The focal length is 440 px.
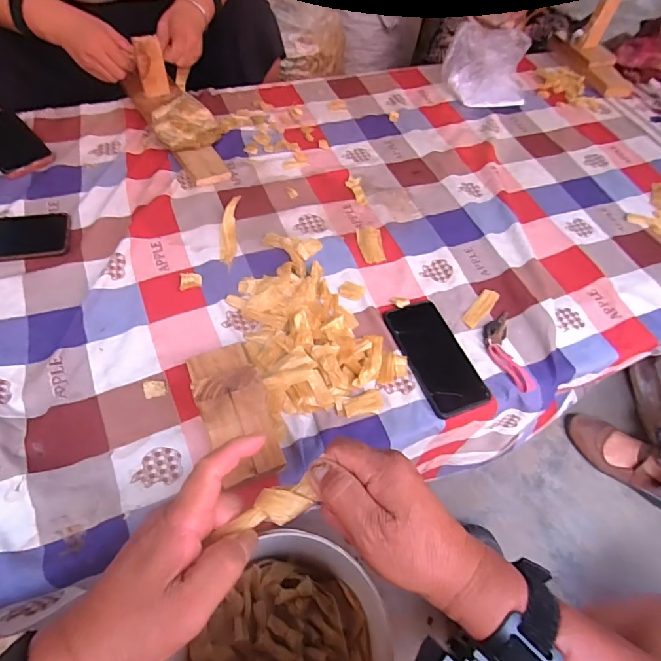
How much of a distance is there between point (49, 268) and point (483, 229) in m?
0.64

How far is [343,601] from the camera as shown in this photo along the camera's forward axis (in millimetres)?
603

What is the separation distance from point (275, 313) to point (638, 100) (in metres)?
0.95

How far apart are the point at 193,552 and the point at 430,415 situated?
334 millimetres

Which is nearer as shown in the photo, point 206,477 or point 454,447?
point 206,477

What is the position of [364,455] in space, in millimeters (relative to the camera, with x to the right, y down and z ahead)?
(24, 86, 300)

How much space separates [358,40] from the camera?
138.0cm

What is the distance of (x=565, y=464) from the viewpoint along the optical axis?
0.88 meters

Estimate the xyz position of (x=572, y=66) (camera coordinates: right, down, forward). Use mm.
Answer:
(556, -607, 1008)

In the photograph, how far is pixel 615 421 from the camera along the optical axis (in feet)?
3.12

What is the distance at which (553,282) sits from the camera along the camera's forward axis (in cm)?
65.3

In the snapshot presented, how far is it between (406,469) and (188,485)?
0.470 ft

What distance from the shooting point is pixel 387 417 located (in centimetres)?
52.6

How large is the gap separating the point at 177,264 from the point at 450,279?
1.303 ft

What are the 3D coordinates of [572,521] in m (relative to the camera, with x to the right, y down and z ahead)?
(0.453, 0.357, 0.821)

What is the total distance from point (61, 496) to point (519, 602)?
42.0 centimetres

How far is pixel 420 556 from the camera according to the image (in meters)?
0.27

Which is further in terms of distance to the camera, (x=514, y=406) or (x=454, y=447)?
(x=454, y=447)

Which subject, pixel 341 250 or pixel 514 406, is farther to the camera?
pixel 341 250

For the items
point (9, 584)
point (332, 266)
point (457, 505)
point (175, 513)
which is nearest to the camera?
point (175, 513)

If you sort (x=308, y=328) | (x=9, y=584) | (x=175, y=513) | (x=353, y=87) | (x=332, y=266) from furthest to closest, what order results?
(x=353, y=87), (x=332, y=266), (x=308, y=328), (x=9, y=584), (x=175, y=513)

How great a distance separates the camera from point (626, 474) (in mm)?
837

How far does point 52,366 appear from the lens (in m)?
0.52
